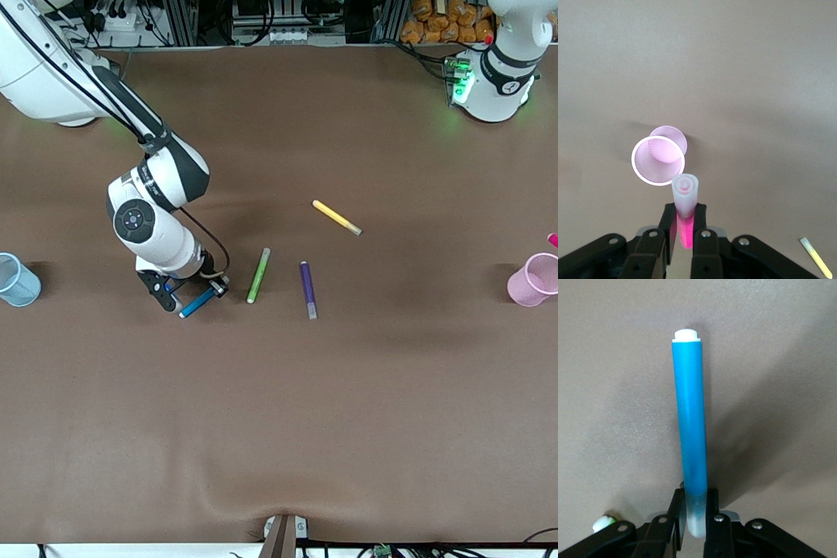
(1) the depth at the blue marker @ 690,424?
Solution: 12.2 centimetres
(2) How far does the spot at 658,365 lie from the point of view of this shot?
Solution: 13.3 centimetres
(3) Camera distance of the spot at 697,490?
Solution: 13.8 centimetres
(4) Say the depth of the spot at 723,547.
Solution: 8.7 centimetres
